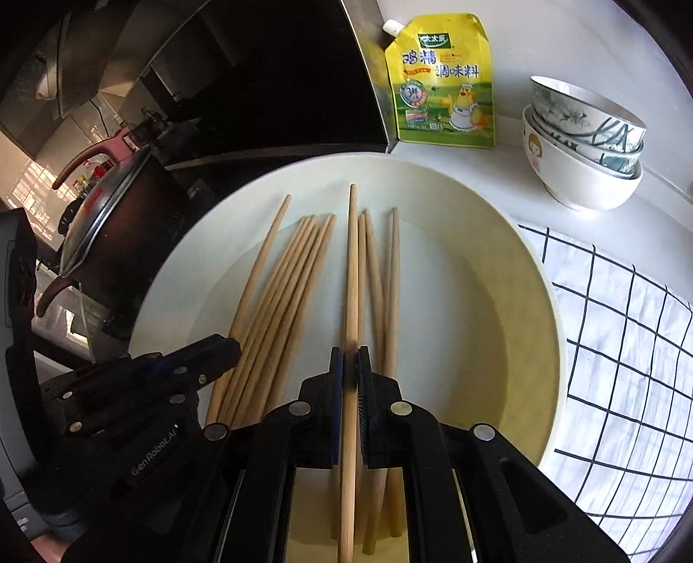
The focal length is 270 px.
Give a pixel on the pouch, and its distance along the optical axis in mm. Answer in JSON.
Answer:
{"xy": [443, 82], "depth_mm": 220}

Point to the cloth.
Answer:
[619, 347]

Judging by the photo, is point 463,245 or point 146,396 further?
point 463,245

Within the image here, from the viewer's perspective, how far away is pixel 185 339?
22.1 centimetres

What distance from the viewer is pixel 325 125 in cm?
30.2

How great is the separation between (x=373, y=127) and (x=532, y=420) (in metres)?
0.326

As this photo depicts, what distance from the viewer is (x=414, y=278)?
0.598 ft

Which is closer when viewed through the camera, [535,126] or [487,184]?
[535,126]

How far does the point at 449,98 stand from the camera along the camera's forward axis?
9.12 inches

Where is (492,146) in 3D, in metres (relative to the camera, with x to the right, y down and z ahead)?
(0.177, -0.183, 0.254)

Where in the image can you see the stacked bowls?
(580, 143)

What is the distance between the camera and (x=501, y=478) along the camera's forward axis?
4.6 cm

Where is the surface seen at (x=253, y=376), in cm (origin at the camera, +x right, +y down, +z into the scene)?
(-6.8, 5.8, 17.7)

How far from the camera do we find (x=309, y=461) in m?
0.065

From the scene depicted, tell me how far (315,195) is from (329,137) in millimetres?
168

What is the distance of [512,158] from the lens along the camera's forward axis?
0.800 feet

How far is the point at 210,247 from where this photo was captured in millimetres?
223

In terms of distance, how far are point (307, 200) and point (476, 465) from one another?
223 mm

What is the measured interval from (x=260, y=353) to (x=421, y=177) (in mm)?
167

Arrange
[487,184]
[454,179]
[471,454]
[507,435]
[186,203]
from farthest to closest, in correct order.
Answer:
[186,203] > [487,184] > [454,179] > [507,435] > [471,454]
